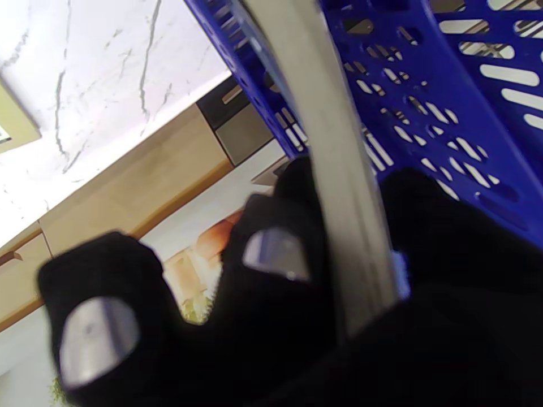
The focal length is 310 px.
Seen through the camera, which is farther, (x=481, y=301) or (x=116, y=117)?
(x=116, y=117)

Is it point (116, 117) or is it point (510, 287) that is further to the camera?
point (116, 117)

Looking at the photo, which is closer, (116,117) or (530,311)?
(530,311)

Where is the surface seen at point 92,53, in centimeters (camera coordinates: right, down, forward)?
(-12.5, -10.4, 20.8)

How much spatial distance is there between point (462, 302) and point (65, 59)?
0.253 m

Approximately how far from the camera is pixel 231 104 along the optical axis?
478mm

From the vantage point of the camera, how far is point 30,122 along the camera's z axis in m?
0.223

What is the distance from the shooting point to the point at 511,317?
5.0cm

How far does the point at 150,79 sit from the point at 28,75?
8.7 cm

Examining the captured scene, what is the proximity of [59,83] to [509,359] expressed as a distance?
0.272 meters

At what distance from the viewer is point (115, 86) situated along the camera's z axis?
0.241 metres

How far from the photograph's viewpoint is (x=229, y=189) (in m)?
0.477

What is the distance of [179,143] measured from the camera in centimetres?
50.3

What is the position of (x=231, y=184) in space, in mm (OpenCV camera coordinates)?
(-64, -29, 479)

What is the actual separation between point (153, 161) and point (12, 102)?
31.6 cm

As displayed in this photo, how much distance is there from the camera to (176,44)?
9.54 inches

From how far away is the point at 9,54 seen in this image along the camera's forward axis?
178 mm

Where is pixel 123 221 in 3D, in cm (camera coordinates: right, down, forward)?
(-25.8, 3.2, 52.7)

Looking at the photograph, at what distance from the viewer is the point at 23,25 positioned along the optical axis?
0.170 metres
